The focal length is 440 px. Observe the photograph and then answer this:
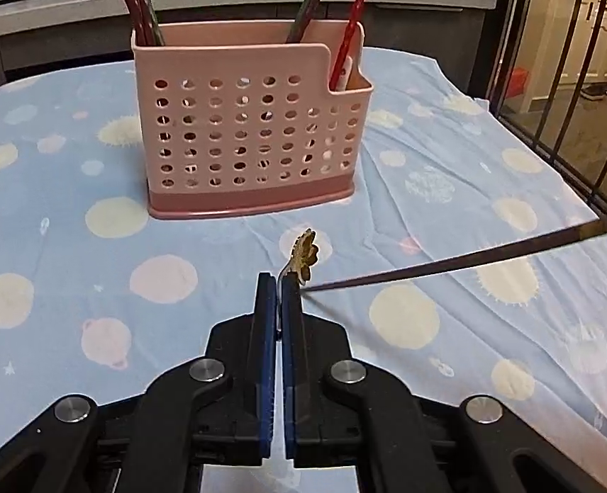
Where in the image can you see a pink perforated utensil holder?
(249,122)

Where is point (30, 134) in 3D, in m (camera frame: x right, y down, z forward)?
(-0.306, -0.115, 0.408)

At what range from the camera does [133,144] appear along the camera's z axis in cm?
41.2

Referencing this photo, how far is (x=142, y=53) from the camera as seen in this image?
9.78 inches

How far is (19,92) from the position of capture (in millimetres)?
472

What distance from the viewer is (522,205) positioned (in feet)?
1.34

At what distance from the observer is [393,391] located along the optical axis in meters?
0.08

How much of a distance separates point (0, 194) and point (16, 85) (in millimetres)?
261

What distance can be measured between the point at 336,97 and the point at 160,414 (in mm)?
287

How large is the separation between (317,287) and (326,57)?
165mm

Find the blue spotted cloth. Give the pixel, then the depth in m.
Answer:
[51, 250], 0.303 m

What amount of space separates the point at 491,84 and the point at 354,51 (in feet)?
3.41

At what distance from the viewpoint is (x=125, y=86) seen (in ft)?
1.61

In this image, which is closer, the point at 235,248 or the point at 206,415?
the point at 206,415

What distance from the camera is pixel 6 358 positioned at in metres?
0.23

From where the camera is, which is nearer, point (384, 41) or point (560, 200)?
point (560, 200)

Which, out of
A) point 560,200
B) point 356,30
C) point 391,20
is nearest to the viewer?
point 356,30

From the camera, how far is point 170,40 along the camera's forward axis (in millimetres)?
297

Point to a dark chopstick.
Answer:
(456, 263)

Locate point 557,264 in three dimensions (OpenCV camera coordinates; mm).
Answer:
(232, 25, 352)
